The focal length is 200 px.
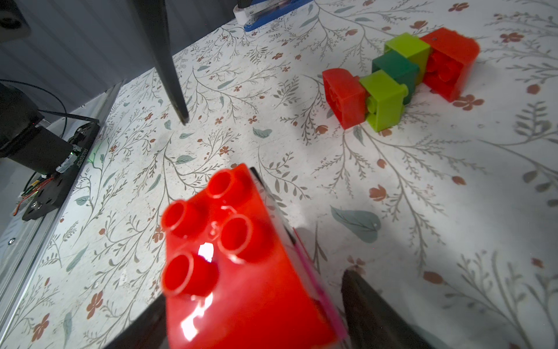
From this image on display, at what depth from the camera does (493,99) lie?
0.146 m

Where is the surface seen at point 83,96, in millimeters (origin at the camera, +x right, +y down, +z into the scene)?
(-545, -203, 570)

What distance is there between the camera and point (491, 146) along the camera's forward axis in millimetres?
129

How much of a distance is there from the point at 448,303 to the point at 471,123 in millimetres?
119

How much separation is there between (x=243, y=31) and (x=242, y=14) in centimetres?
2.8

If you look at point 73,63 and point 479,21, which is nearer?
point 479,21

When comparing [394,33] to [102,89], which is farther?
[102,89]

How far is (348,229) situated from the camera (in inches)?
5.25

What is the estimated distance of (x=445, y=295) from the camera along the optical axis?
10.0 centimetres

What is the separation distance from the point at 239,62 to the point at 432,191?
1.091ft

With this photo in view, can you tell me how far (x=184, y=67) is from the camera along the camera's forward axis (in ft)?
1.436

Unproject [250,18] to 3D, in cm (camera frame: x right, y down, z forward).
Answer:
(-4.0, -29.7, 40.8)

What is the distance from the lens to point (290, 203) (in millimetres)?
160

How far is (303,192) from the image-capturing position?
161mm

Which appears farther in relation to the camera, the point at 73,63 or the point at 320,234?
the point at 73,63

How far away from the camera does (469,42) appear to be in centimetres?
14.3

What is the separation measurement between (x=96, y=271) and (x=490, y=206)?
0.321 metres
